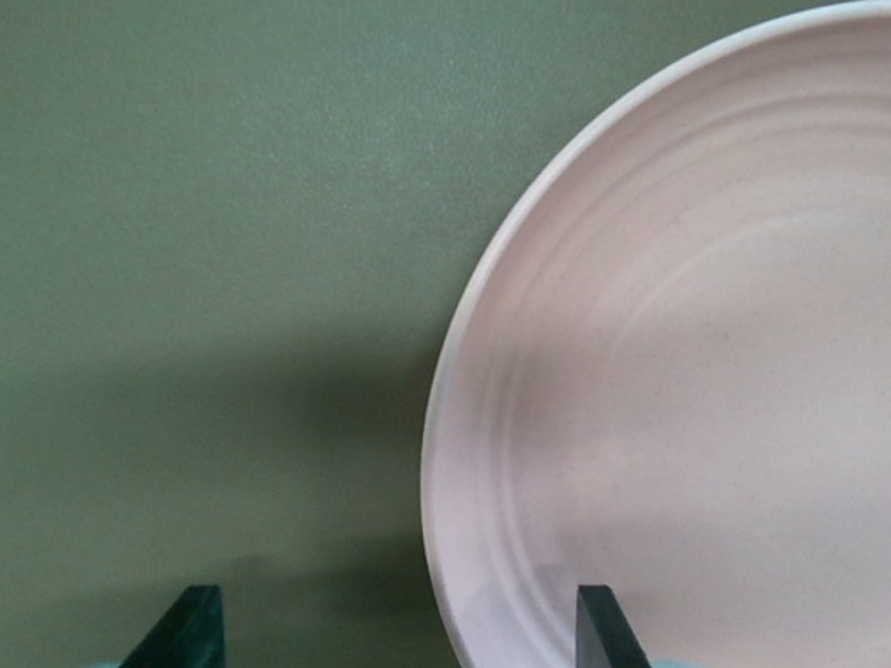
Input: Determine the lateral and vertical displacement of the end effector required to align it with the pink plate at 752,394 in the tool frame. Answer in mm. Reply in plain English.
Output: It's 86 millimeters to the right and 51 millimeters up in the gripper's frame.
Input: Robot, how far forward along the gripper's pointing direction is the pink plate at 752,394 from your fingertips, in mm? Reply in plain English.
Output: 6 millimeters ahead.
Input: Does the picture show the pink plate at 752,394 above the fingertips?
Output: Yes.
